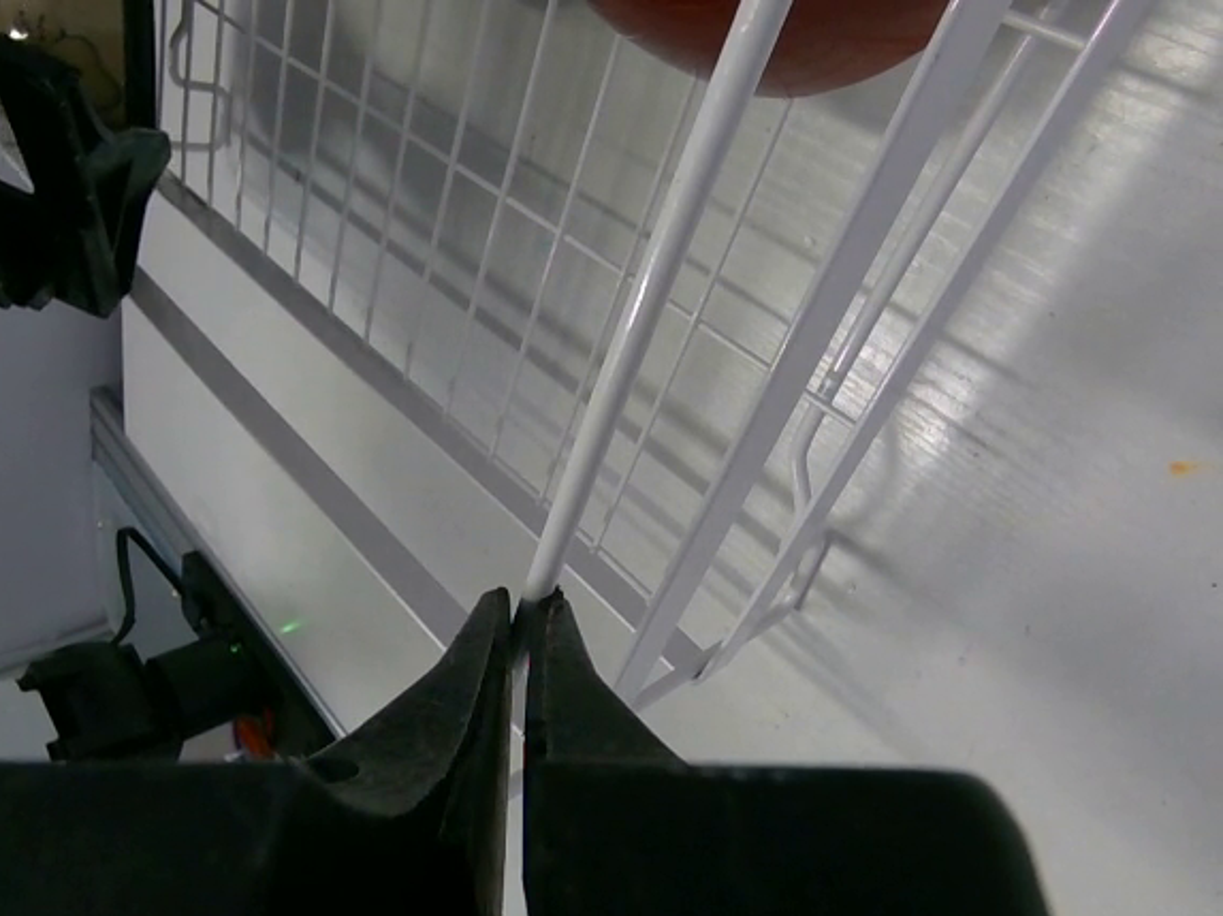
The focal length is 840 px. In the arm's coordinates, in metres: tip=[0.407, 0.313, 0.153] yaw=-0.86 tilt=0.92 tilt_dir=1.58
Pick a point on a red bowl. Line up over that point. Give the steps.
Red bowl: pixel (835, 43)
Spot straight below the gripper: (880, 462)
Error right in the picture ≈ 0.010 m, ignoring height (the point only appears left of the landing spot because of the viewpoint)
Error up in the picture ≈ 0.097 m
Picture right, in the arm's axes = (cos(yaw), sin(yaw)) = (cos(-0.86), sin(-0.86)) = (0.652, -0.758)
Picture up, in the arm's axes = (-sin(yaw), cos(yaw)) = (0.758, 0.652)
Move = error right * picture right + error up * picture up = 0.010 * (0.652, -0.758) + 0.097 * (0.758, 0.652) = (0.080, 0.056) m
Goal = tip + move = (0.407, 0.313) + (0.080, 0.056) = (0.487, 0.369) m
Distance to move = sqrt(0.080^2 + 0.056^2) = 0.098 m
Already lined up (within 0.02 m)? 0.098 >= 0.02, so no
